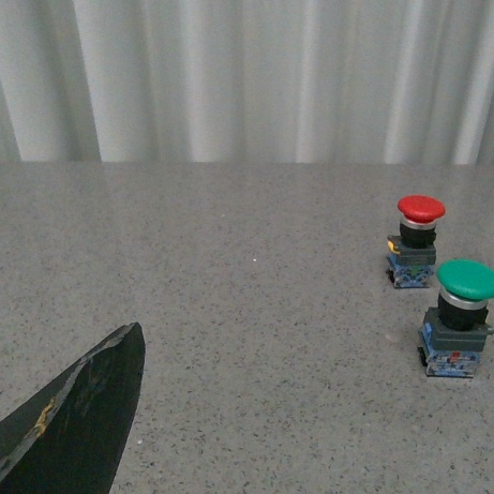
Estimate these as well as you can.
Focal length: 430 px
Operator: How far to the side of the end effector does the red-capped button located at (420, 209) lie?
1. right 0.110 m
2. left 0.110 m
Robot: 1. right 0.110 m
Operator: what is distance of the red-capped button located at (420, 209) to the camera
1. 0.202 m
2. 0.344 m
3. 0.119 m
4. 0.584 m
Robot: 2. 0.344 m
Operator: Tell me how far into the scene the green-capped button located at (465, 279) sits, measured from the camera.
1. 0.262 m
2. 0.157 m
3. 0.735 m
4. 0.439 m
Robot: 1. 0.262 m
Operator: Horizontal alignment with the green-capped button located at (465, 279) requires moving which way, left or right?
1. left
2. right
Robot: 2. right
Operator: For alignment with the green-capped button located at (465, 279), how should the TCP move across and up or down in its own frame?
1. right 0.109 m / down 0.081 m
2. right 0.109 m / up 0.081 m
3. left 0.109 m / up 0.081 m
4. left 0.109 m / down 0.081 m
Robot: 1. right 0.109 m / down 0.081 m
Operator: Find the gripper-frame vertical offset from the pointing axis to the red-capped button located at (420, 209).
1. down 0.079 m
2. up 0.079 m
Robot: 1. down 0.079 m
